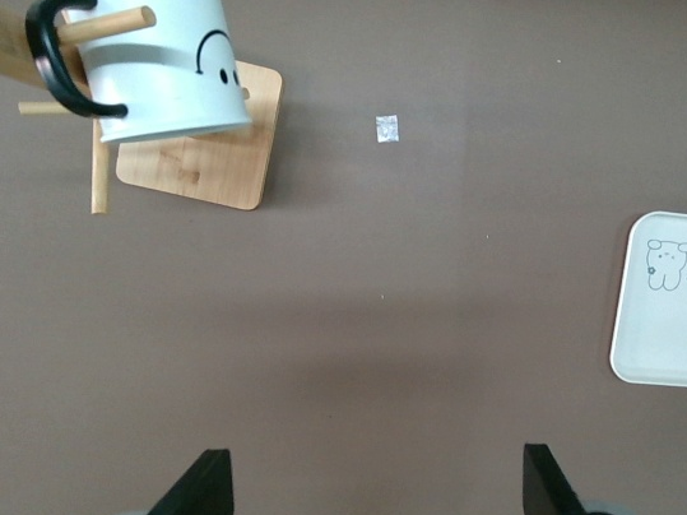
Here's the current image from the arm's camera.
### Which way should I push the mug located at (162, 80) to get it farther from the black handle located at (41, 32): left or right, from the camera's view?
Right

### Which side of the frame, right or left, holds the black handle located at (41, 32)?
Left

